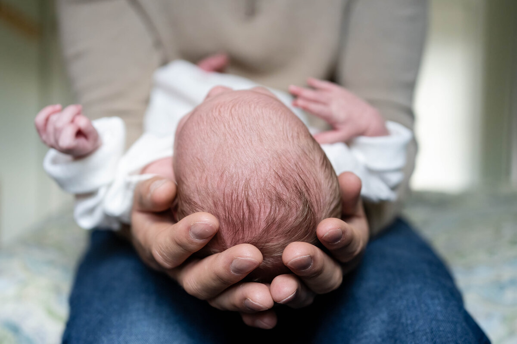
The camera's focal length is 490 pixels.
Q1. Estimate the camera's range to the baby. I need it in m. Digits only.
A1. 0.296

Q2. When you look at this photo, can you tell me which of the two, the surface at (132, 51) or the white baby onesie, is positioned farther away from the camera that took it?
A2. surface at (132, 51)

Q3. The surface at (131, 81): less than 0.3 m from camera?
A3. No.

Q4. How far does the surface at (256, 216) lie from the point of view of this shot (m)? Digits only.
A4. 0.284

